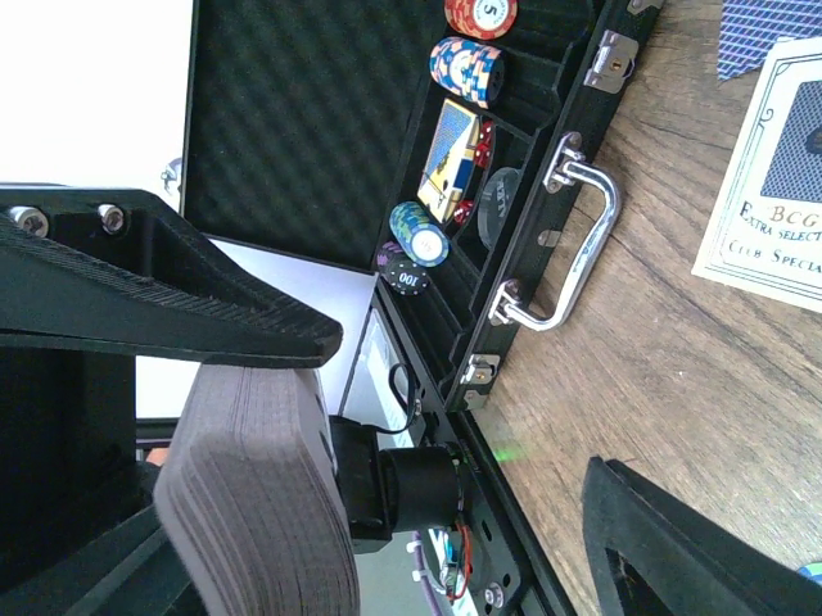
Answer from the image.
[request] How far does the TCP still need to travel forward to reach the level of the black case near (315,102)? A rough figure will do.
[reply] The black case: 17 inches.
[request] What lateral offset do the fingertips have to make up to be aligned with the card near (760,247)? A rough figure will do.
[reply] 5 inches right to line up with the card near (760,247).
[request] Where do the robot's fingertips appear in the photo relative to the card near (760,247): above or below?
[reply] The robot's fingertips appear below the card near (760,247) in the photo.
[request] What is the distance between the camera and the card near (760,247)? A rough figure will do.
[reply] Approximately 7 inches.
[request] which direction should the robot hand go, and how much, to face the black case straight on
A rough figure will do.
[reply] That's 4 inches left and 2 inches up.
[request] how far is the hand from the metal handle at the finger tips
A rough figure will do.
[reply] I estimate 9 inches.
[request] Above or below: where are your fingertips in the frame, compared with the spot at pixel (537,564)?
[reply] In the frame, the fingertips are above the spot at pixel (537,564).
